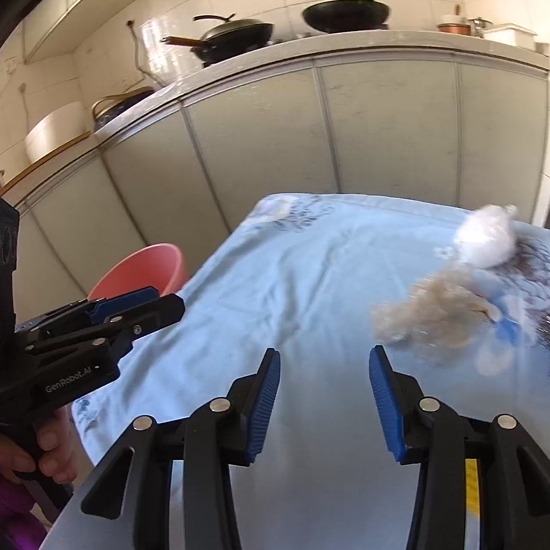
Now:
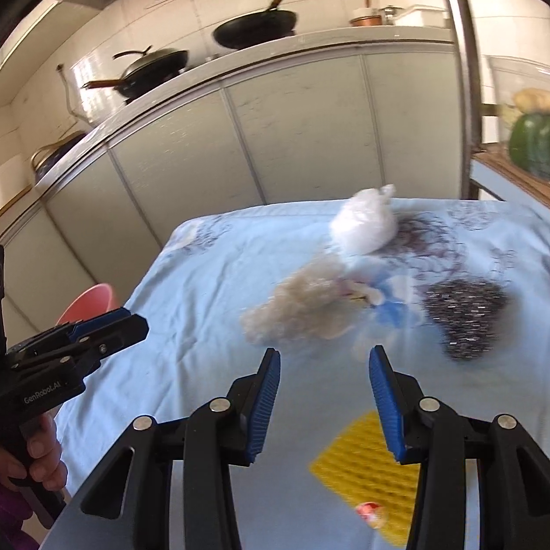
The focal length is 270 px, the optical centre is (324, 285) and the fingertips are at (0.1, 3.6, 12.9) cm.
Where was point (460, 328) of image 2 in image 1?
out of view
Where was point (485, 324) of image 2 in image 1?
out of view
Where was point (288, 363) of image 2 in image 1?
[416, 367]
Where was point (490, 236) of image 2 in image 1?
out of view
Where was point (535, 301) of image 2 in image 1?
out of view
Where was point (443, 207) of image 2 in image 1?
[547, 237]
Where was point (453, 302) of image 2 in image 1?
out of view
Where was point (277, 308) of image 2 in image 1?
[421, 310]
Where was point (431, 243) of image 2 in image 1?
[536, 269]
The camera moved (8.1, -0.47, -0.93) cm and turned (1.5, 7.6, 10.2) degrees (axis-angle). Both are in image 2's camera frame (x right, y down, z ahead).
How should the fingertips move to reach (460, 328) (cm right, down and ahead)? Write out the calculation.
In image 1: out of view, so can't triangulate
Depth by eye: about 15.9 cm
Right of the camera: about 8.9 cm
Down from the camera: about 2.8 cm
Offset = (right, down, depth) - fingertips = (8.9, 2.8, 15.9) - (0.1, 3.6, 12.9) = (8.8, -0.8, 3.0) cm
If I closed now, would that point be between the fingertips? no
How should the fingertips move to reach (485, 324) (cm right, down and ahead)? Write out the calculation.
In image 1: out of view, so can't triangulate
Depth by eye: about 14.7 cm
Right of the camera: about 10.2 cm
Down from the camera: about 2.5 cm
Offset = (right, down, depth) - fingertips = (10.2, 2.5, 14.7) - (0.1, 3.6, 12.9) = (10.1, -1.1, 1.8) cm
If I closed now, would that point be between the fingertips? no
